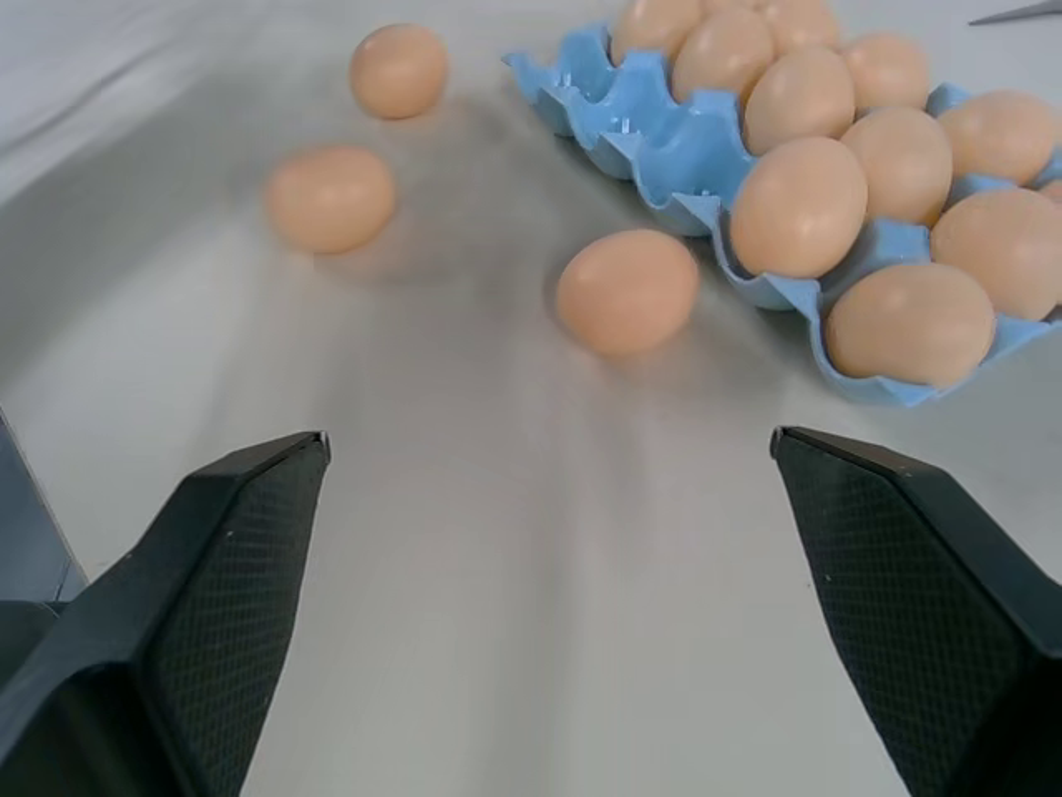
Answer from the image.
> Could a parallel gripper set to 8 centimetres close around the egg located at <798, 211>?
Yes
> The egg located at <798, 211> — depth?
It's roughly 21.7 centimetres from the lens.
